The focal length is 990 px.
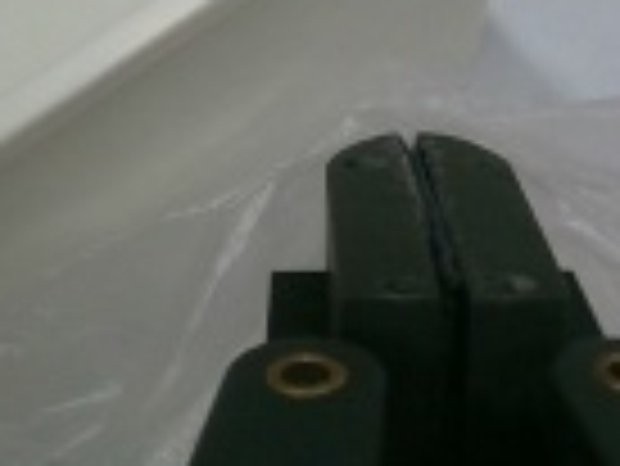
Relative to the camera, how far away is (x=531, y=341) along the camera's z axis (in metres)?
0.08

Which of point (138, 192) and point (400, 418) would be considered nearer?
point (400, 418)

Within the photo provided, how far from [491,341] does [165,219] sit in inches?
3.50

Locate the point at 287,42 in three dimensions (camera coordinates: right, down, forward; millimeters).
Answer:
(-3, -26, 132)

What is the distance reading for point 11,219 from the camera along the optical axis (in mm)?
110

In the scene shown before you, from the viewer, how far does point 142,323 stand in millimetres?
165

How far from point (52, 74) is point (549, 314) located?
5.9 cm

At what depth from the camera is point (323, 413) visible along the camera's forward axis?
6.8cm

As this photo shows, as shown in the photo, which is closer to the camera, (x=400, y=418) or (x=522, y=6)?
(x=400, y=418)

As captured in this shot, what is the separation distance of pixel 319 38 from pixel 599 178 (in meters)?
0.06

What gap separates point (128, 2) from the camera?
20.8cm

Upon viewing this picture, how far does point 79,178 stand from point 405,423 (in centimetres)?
6.1

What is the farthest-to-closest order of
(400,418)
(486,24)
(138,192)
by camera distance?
1. (486,24)
2. (138,192)
3. (400,418)

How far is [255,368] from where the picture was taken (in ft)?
0.24

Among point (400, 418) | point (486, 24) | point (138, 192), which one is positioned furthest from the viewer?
point (486, 24)

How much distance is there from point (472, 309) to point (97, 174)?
0.07 meters

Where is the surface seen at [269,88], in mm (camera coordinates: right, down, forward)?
(-5, -19, 131)

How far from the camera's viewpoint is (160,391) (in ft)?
0.53

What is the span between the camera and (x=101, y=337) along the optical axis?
165 millimetres

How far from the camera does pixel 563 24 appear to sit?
7.73 inches

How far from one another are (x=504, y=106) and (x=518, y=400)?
0.12 m

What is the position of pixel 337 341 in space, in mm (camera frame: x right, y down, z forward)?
(2, 8, 75)

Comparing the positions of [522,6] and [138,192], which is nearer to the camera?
[138,192]
